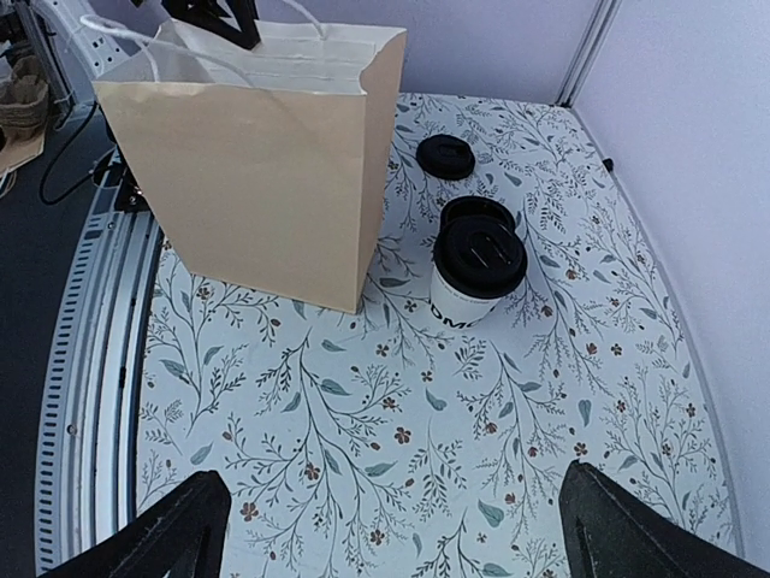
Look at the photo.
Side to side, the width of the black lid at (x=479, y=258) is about 8.4 cm.
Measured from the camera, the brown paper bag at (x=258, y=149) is 25.6 cm away.
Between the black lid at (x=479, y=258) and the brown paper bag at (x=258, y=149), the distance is 20.6 cm.
